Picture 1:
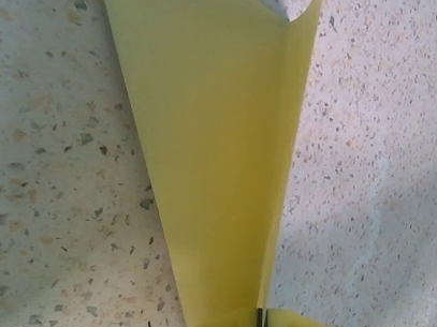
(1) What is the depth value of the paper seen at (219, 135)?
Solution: 13.7 centimetres
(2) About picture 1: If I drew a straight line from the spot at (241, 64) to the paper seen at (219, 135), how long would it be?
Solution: 2.5 centimetres
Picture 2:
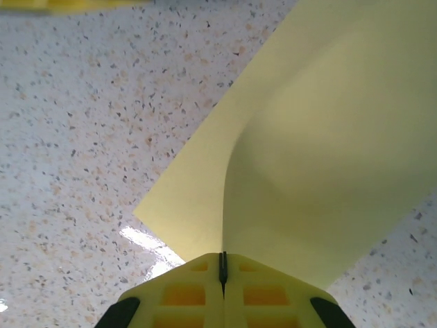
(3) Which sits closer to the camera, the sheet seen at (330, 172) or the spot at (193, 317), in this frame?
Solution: the spot at (193, 317)
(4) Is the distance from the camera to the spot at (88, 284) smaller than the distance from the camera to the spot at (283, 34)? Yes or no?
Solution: no
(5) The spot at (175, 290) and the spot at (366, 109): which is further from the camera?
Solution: the spot at (366, 109)
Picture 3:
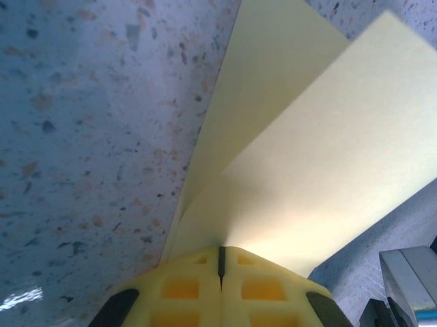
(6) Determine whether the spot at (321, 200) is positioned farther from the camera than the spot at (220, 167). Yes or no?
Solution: yes
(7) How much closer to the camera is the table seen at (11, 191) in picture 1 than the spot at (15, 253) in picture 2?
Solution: 6.5 centimetres
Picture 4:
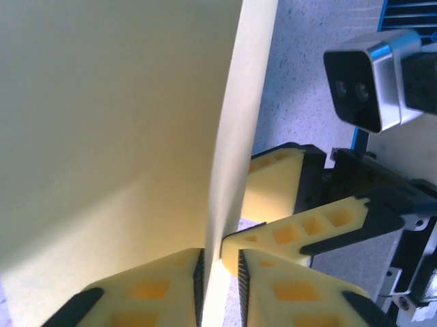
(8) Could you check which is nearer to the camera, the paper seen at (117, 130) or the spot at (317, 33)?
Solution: the paper seen at (117, 130)
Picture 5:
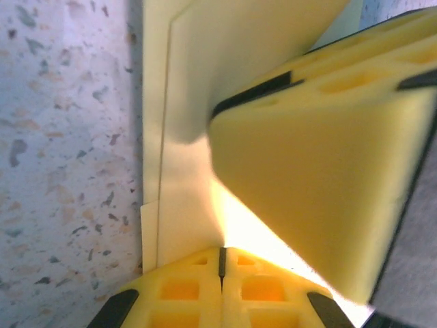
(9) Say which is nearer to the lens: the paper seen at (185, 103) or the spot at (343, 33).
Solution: the paper seen at (185, 103)
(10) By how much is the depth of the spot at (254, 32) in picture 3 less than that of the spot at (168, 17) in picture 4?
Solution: 4.3 centimetres
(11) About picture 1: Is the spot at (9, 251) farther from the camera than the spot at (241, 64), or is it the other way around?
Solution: the spot at (241, 64)
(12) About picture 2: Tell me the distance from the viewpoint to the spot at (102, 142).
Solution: 15.1 centimetres
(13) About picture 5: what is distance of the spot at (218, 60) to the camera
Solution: 6.7 centimetres
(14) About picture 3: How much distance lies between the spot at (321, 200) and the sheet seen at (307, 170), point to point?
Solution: 2.2 centimetres
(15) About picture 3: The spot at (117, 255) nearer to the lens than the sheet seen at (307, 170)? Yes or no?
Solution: yes
